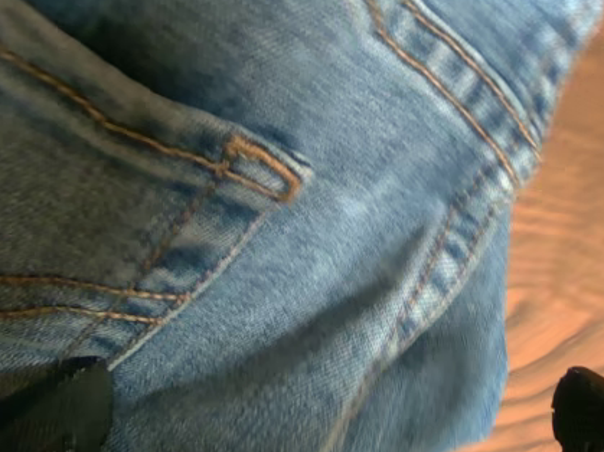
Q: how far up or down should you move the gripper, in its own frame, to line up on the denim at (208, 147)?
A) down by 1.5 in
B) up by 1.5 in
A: B
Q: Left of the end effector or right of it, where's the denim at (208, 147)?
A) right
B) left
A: B
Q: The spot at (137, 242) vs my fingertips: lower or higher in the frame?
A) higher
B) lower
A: A
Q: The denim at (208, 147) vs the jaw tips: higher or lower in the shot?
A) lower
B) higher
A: B
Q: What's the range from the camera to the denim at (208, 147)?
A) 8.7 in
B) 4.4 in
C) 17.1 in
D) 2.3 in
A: B
